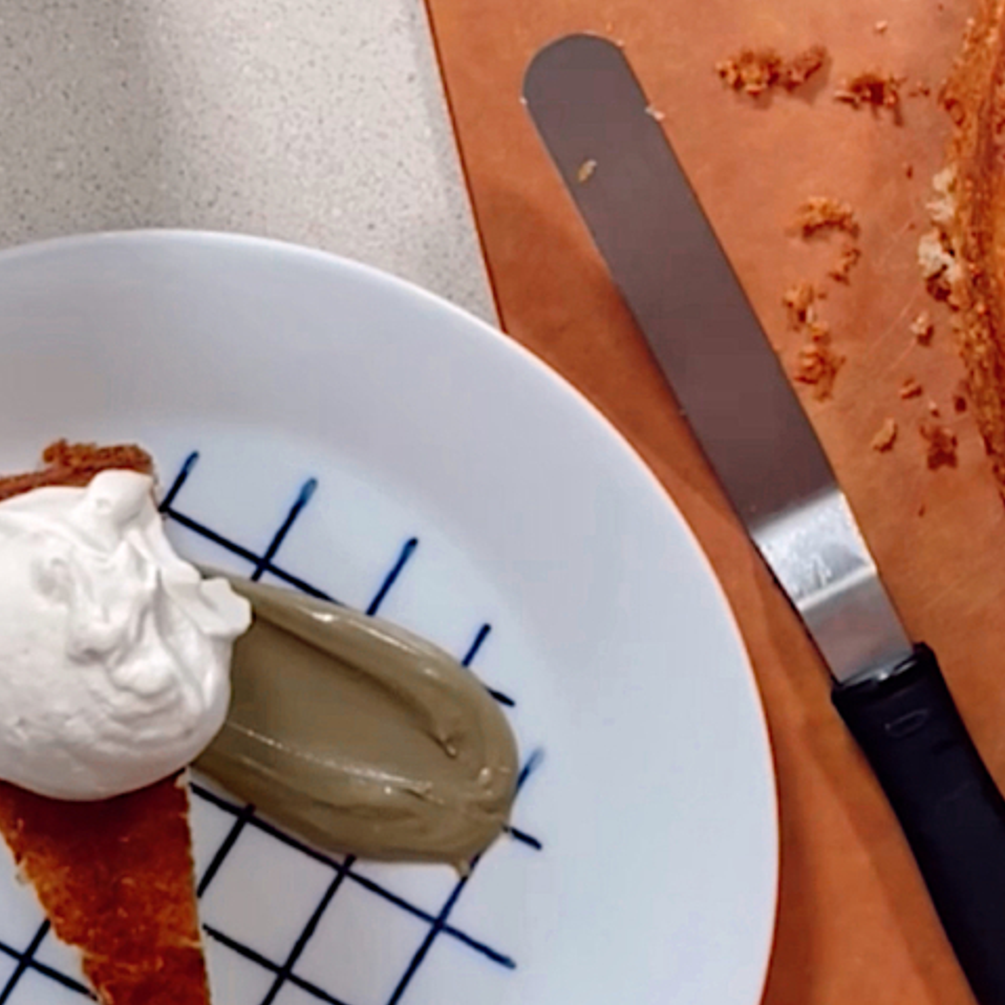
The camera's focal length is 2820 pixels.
measured depth of the whipped cream dollop (millimetres):
459
estimated 3D distance, the whipped cream dollop seen at [76, 640] to the cake crumb seen at [771, 70] (millimetres):
158
the offset spatula range from camera (millimetres):
492
